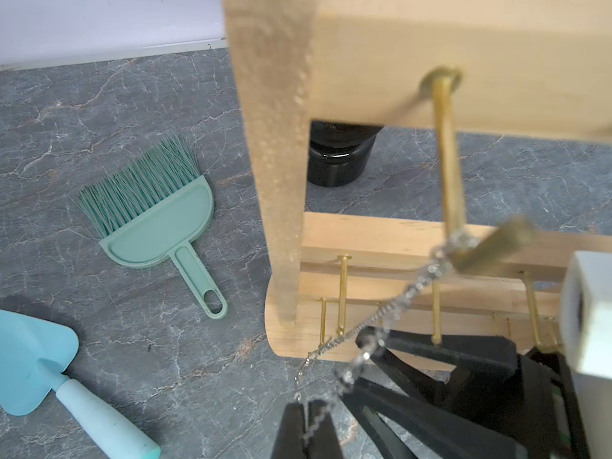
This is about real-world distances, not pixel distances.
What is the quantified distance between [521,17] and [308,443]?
9.0 centimetres

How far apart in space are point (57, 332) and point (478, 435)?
0.33 m

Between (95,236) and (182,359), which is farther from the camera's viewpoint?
(95,236)

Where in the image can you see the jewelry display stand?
(272, 138)

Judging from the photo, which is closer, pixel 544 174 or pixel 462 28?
pixel 462 28

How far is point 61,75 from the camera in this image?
0.40 metres

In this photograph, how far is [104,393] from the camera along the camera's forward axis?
26.5 cm

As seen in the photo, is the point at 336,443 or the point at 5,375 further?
the point at 5,375

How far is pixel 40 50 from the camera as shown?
16.39 inches

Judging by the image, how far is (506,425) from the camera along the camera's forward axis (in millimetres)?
135

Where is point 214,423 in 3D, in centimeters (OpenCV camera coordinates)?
(-8.0, 15.8, 26.0)

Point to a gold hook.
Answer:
(447,162)

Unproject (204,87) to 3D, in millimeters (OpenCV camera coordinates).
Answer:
(-129, -168, 399)

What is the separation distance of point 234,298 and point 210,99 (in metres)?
0.24

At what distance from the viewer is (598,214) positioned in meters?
0.36

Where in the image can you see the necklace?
(396, 301)

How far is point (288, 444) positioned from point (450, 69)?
8.3 cm

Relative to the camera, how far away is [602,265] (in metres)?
0.10

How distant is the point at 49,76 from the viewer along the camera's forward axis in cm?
39.7

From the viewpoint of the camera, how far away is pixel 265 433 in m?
0.26
